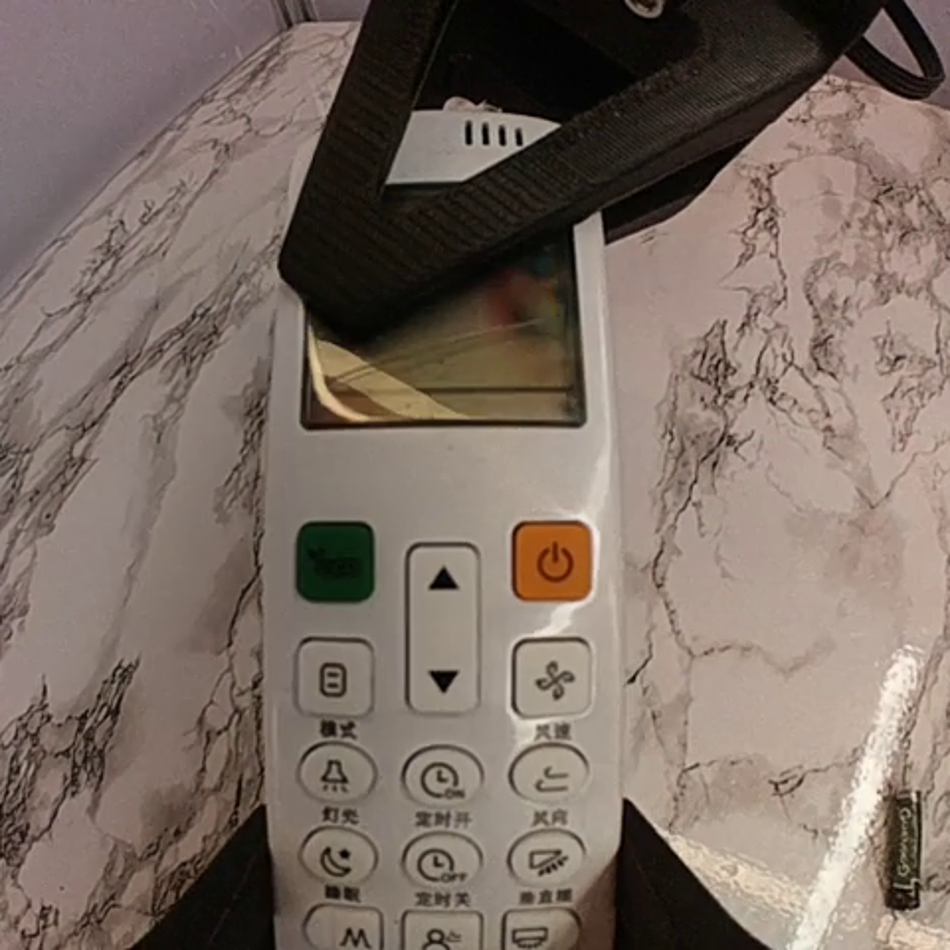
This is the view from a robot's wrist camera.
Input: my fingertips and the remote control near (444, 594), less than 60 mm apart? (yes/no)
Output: yes
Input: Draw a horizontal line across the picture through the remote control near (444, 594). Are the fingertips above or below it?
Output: below
